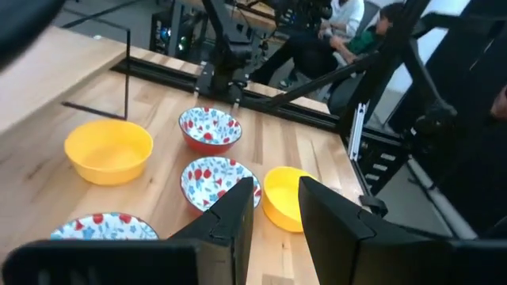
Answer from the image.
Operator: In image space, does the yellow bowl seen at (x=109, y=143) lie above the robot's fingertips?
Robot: yes
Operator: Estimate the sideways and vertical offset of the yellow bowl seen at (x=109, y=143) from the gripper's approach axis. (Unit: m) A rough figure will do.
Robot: 0.26 left, 0.09 down
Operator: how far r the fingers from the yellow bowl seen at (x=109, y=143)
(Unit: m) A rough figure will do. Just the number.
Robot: 0.42
